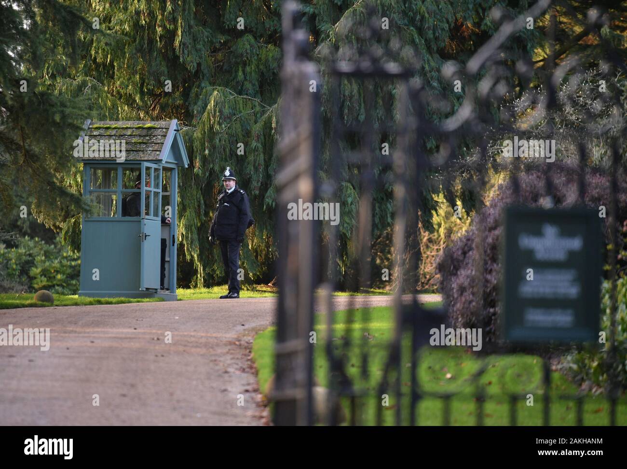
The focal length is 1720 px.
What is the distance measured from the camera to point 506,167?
13.1 m

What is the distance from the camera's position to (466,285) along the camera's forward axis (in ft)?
55.8

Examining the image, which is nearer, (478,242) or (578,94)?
(478,242)

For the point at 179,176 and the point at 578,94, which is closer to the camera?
the point at 578,94

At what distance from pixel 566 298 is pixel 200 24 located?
32.0m

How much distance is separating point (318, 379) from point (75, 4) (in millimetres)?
27800

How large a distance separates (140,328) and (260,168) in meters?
19.1

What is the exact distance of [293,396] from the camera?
27.5ft

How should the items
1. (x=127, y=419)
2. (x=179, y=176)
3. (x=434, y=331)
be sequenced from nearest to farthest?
(x=127, y=419)
(x=434, y=331)
(x=179, y=176)

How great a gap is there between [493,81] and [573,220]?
0.90 metres

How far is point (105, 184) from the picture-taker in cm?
2944

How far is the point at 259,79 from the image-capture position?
40.9 metres

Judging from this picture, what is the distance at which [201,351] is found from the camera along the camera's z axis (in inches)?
623

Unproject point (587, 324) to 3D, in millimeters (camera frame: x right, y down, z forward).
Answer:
(1498, 493, 9391)

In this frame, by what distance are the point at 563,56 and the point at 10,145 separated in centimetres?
2136

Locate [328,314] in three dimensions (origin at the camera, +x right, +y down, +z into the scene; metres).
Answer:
(0.08, 0.40, 8.49)

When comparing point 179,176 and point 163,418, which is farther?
point 179,176

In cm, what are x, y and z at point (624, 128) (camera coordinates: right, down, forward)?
(182, -62, 1009)

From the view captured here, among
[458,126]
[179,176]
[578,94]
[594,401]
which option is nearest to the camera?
[458,126]

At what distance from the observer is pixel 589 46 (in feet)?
113

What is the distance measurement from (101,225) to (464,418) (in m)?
16.5

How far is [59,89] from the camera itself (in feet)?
129

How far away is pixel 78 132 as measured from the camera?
24.4 m
